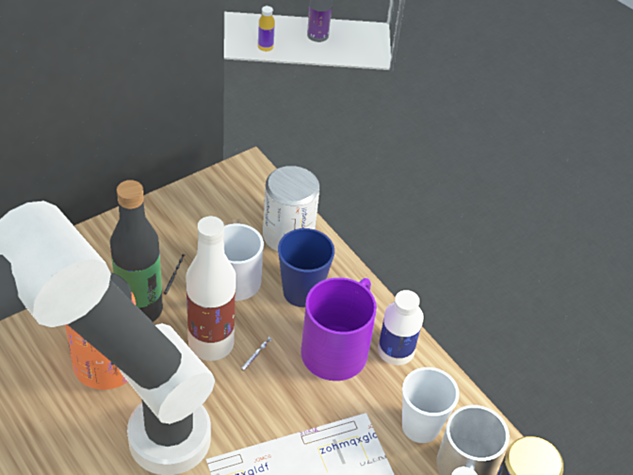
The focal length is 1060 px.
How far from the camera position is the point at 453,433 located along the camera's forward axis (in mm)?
1308

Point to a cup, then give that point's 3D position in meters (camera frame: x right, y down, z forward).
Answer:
[427, 398], at (0.139, 0.202, 1.333)

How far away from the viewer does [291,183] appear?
4.750 feet

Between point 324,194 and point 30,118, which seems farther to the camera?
point 324,194

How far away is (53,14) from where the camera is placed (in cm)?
138.7

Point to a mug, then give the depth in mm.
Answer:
(338, 315), 1409 mm

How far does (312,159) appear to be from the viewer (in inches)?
114.86

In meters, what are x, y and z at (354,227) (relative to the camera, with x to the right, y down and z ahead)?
(0.100, -0.026, 2.766)

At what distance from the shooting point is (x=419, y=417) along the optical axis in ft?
4.154

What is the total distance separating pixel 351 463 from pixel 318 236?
1.007 feet

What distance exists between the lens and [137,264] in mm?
1314

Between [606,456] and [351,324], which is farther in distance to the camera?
[606,456]

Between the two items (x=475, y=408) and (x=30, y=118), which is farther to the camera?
(x=30, y=118)

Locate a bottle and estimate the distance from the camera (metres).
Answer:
(210, 295), 1.277 metres

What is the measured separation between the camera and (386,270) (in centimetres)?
268.0

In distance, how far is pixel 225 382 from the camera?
1362mm

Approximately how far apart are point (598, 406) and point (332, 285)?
1313mm

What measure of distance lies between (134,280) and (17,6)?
0.375m

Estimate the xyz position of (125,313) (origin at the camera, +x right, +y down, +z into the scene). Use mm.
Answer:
(-183, 73, 1021)

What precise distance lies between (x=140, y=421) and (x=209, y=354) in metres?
0.138
